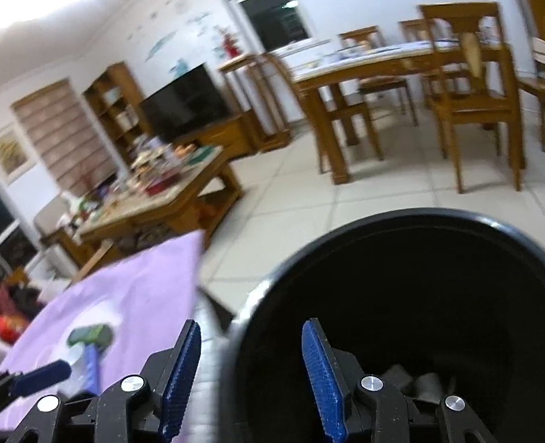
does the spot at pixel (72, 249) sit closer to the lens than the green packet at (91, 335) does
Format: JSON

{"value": false}

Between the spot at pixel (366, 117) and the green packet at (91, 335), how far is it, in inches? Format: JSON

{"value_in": 82.3}

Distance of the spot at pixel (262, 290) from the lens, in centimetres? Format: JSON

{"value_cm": 25.2}

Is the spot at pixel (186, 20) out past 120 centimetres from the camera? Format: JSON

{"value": true}

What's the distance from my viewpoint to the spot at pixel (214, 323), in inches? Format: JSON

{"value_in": 10.4}

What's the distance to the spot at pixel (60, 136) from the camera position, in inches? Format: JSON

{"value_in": 127.9}

